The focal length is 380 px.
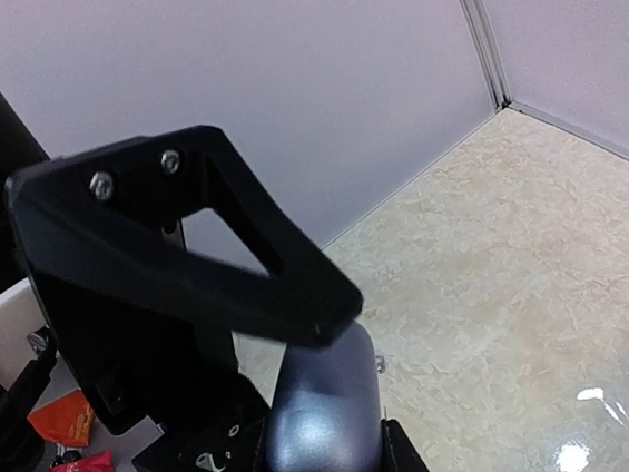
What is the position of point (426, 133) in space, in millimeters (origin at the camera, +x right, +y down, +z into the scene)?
(216, -199, 693)

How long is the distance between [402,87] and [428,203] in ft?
0.692

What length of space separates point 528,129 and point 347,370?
0.680 meters

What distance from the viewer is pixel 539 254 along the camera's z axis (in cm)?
44.8

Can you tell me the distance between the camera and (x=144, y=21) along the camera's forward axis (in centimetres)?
42.9

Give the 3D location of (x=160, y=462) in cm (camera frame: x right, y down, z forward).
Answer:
(-6.3, 9.1, 12.6)

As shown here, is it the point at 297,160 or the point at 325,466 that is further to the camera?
the point at 297,160

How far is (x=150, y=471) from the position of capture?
0.402 feet

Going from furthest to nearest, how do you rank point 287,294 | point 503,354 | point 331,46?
point 331,46 → point 503,354 → point 287,294

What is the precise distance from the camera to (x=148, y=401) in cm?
13.4

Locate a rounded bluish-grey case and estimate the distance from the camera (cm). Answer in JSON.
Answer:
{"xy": [322, 423], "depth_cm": 7.0}

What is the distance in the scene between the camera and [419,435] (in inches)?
15.14

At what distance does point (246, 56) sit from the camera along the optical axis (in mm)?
510

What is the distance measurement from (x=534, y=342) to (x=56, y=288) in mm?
455

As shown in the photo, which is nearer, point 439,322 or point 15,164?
point 15,164

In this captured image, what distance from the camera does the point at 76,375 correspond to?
98 mm

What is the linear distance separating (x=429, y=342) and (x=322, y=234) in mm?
325

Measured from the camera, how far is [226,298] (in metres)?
0.061
